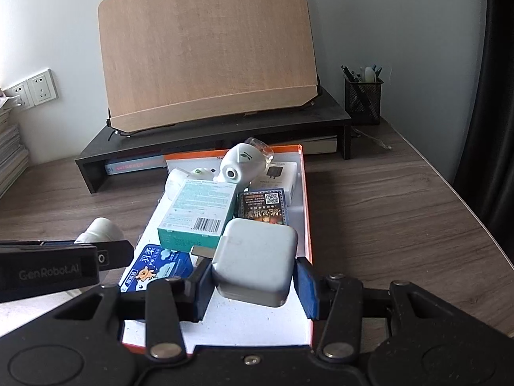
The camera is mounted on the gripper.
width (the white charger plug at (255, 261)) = 4cm
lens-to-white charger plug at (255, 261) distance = 13cm
